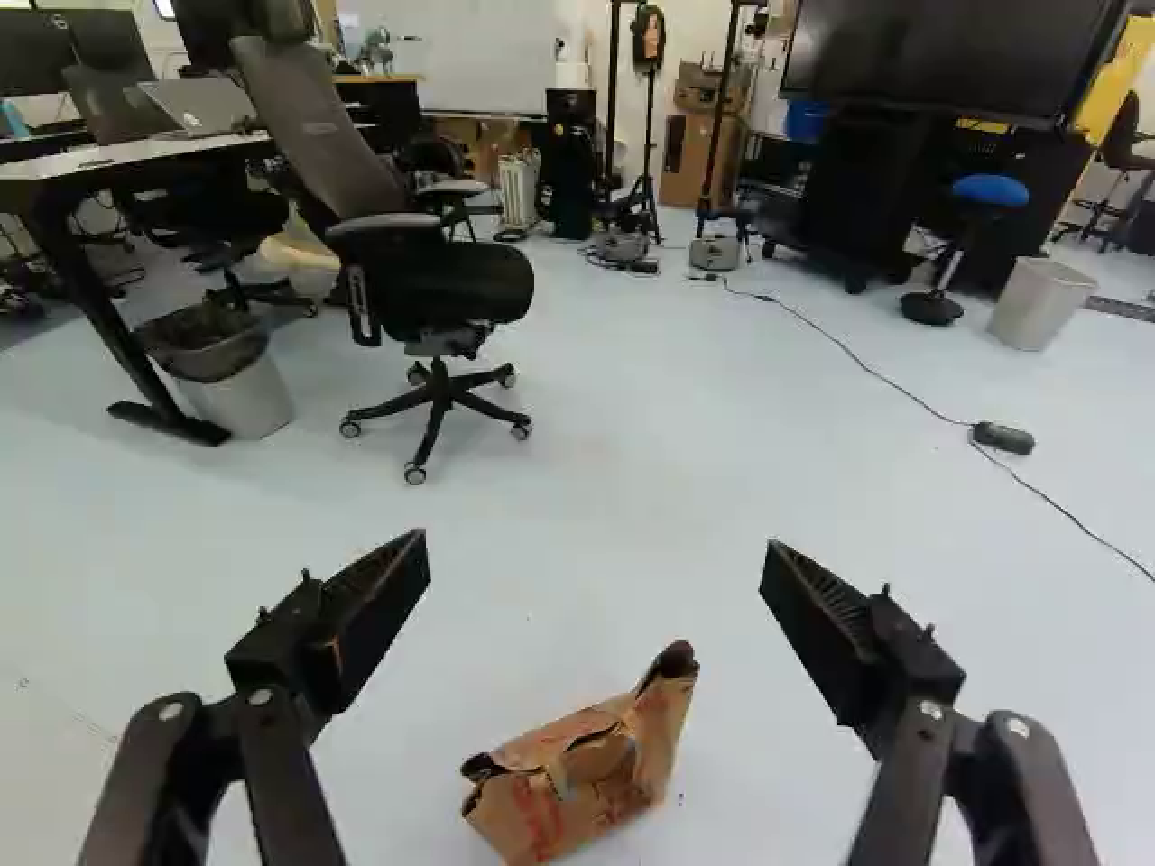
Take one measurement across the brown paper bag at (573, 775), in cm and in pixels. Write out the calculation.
True size ≈ 34.5 cm
Opposite edges: (477, 830), (688, 710)
Size in the image = √((688 − 477)² + (830 − 710)²) = 243 px
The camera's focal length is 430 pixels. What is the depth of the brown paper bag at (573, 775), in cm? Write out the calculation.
Depth = focal length × true size / size in the image = 430 × 34.5 / 243 = 61.0 cm
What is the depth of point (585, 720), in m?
0.656
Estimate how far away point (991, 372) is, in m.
2.034
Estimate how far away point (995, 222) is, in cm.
261.6
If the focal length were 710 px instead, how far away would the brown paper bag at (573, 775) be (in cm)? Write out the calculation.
Depth = focal length × true size / size in the image = 710 × 34.5 / 243 = 100.8 cm
